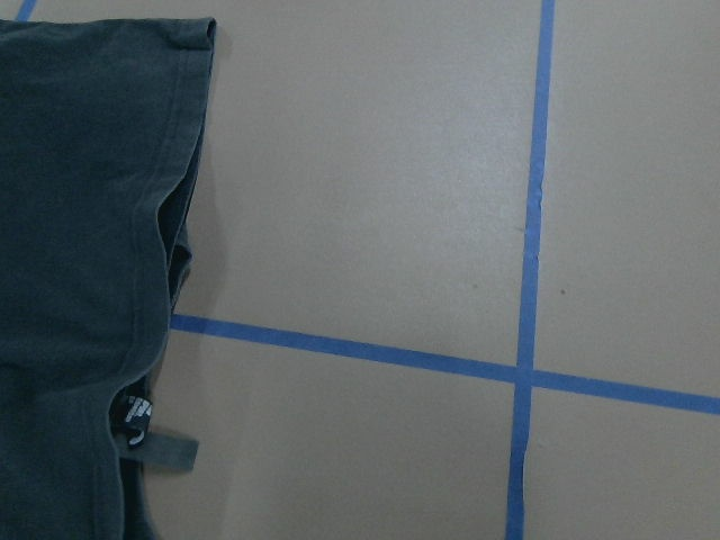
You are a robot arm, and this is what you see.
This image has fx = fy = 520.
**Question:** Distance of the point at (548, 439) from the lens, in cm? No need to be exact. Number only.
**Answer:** 30

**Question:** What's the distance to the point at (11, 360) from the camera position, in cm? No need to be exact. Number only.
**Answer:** 31

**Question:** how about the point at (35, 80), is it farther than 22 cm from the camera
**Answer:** yes

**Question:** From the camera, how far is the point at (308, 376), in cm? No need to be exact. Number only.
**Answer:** 31

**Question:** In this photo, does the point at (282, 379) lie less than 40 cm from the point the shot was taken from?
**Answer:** yes

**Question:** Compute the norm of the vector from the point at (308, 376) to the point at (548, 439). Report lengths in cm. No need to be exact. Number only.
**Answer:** 14

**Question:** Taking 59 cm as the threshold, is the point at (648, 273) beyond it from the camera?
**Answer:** no

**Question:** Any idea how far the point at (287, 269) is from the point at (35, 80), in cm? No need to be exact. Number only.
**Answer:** 24

